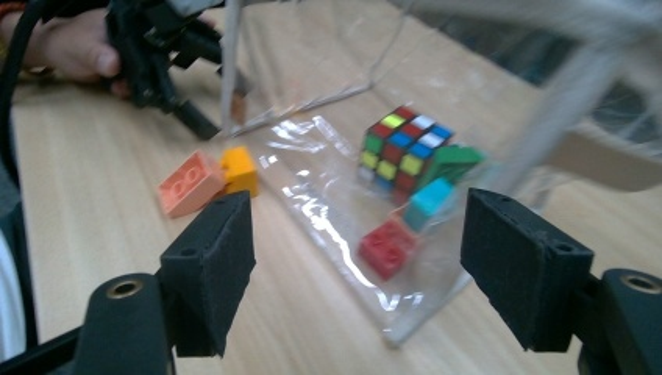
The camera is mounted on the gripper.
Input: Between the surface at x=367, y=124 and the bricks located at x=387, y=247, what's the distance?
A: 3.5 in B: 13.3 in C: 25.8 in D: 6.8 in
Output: D
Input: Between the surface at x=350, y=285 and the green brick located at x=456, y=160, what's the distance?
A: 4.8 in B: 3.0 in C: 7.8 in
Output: A
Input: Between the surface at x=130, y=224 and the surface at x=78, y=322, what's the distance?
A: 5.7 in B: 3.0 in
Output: B
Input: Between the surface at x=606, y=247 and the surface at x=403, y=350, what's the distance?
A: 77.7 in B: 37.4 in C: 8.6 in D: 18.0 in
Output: C
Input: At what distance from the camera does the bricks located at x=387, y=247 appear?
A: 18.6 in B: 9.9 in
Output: B
